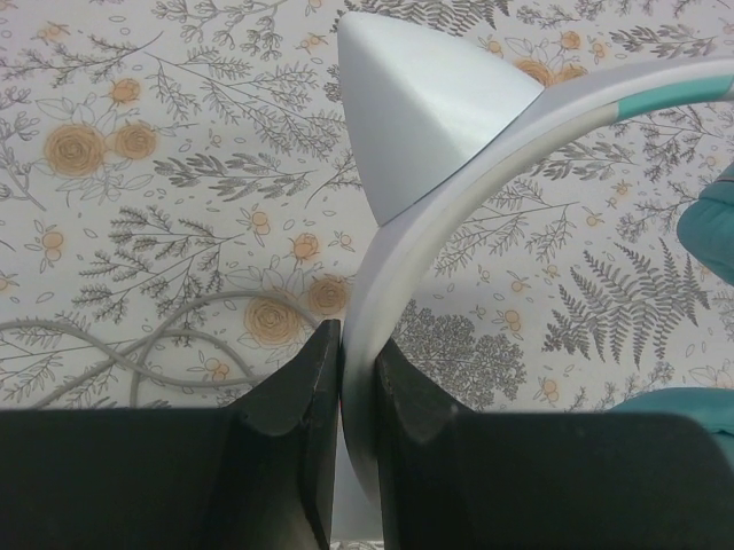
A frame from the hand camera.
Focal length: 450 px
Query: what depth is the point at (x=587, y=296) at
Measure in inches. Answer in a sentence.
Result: The distance from the camera to the point at (x=587, y=296) is 14.0 inches.
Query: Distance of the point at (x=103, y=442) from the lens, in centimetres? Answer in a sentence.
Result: From the lens, the point at (x=103, y=442) is about 3.2 centimetres away.
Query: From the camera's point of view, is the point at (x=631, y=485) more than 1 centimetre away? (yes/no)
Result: yes
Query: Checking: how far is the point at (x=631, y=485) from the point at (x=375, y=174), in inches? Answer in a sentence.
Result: The distance from the point at (x=631, y=485) to the point at (x=375, y=174) is 3.6 inches.
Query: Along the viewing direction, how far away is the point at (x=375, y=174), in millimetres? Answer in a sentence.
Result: The depth of the point at (x=375, y=174) is 112 millimetres.
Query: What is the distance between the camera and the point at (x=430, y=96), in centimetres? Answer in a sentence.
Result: The point at (x=430, y=96) sits 9.7 centimetres from the camera.
